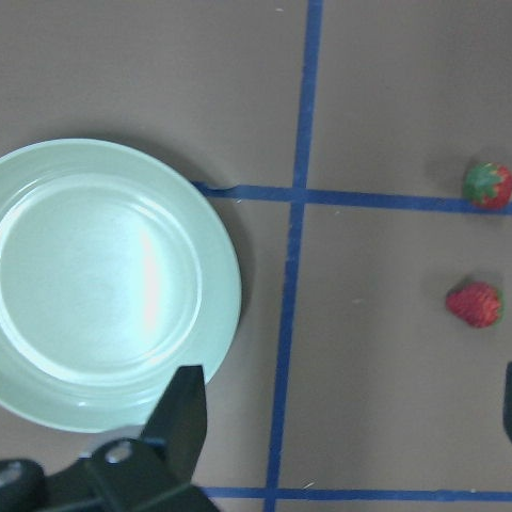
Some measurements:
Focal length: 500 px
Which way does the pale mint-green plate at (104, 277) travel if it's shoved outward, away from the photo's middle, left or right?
left
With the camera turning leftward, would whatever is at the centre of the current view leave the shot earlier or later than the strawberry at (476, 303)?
later
